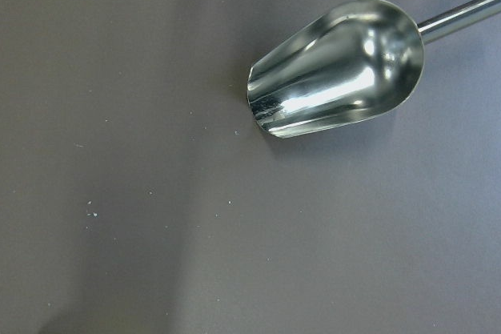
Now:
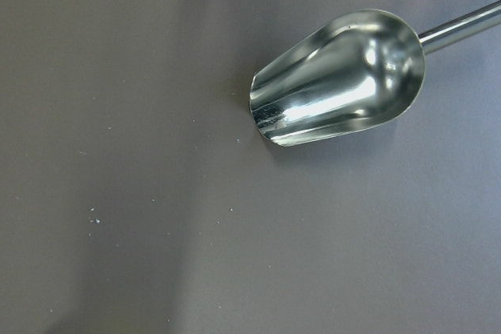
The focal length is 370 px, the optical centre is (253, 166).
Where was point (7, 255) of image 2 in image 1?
[4, 248]
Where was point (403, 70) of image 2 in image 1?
[402, 60]
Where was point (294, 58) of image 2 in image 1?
[292, 48]
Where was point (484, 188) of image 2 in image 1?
[484, 180]
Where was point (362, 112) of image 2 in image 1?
[361, 103]
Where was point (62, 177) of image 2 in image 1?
[58, 170]
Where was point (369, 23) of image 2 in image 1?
[368, 13]
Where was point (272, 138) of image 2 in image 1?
[270, 130]
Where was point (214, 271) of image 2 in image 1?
[212, 264]
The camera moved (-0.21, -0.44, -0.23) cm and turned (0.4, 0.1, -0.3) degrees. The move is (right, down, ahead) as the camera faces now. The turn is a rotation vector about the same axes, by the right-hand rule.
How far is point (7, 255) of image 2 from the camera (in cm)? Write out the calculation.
Match in image 1: (4, 248)
Lens distortion: small
Corrected for the turn = (4, 248) rotated by (-0.4, -0.1, 0.3) degrees = (2, 250)
Parallax in x = 2 − 7 = -5 px, too small to triangulate
Depth ≈ 31.9 cm
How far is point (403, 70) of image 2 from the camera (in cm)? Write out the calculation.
Match in image 1: (402, 60)
Lens distortion: small
Corrected for the turn = (402, 60) rotated by (-0.4, -0.1, 0.3) degrees = (402, 64)
Parallax in y = 64 − 70 = -6 px, too small to triangulate
Depth ≈ 31.0 cm
